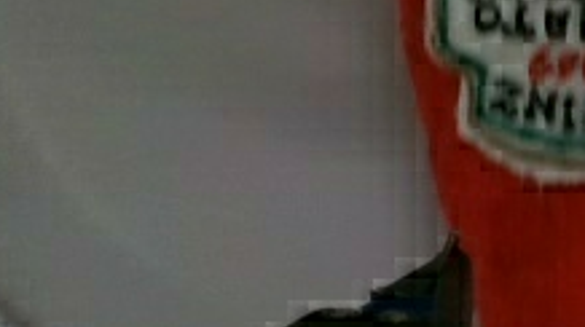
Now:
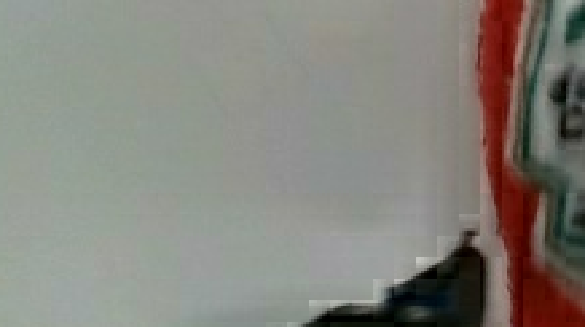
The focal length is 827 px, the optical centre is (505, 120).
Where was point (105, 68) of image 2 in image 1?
out of view
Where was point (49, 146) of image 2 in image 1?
out of view
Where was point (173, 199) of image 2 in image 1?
out of view
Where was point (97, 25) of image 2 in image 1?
out of view
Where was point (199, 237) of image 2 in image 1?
out of view
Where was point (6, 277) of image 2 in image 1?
out of view
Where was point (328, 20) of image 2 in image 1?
out of view
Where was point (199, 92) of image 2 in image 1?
out of view
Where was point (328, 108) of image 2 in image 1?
out of view
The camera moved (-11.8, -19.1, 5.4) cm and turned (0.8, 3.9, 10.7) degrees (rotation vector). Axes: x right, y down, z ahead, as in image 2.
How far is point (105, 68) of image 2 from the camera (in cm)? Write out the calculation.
Same point in image 1: out of view, so can't triangulate
Depth ≈ 18.1 cm
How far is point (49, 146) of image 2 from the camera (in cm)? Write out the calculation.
Same point in image 1: out of view, so can't triangulate
Depth ≈ 18.0 cm
